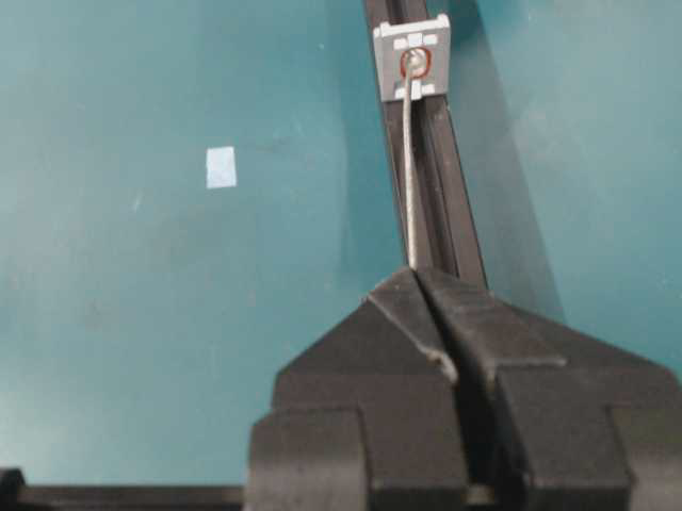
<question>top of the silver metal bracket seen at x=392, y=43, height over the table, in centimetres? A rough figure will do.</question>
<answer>Approx. 6 centimeters</answer>
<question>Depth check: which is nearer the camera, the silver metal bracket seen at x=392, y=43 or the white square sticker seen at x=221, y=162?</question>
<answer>The silver metal bracket</answer>
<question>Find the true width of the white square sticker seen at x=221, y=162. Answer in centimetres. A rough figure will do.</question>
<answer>Approx. 1 centimeter</answer>
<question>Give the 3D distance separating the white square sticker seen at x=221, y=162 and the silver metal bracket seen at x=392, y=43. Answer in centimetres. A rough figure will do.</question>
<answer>Approx. 9 centimeters</answer>
